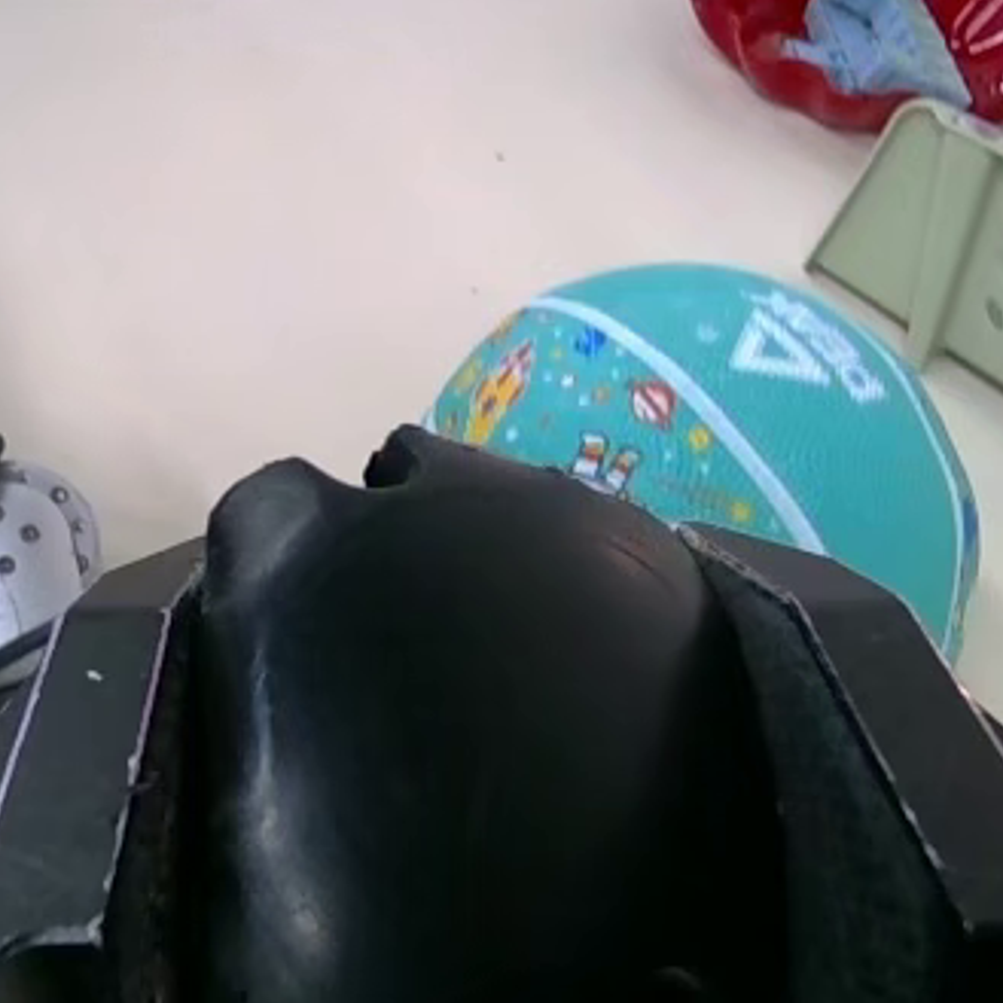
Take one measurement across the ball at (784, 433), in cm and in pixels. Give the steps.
True size: about 14.2 cm
Opposite edges: (514, 315), (977, 518)
Size in the image = sqrt((977 - 514)^2 + (518 - 315)^2) = 506 px
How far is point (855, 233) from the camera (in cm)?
55.3
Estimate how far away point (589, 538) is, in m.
0.081
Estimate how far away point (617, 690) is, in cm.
7.4
